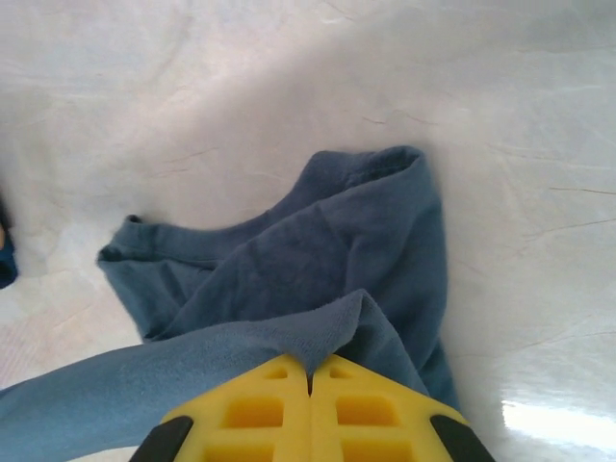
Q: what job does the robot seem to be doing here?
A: it seems to be handling a piece of cloth, maybe to fold it or spread it out.
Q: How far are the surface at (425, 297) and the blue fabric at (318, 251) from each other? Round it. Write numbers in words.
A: two inches
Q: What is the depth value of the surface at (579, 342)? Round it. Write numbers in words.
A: five inches
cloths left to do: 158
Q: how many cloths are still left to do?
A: there are 158 cloths left to do.
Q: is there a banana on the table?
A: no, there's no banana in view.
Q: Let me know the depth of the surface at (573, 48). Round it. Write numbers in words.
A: five inches
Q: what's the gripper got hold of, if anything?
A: a bit of the blue-grey cloth
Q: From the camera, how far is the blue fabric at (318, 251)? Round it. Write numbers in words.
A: seven inches
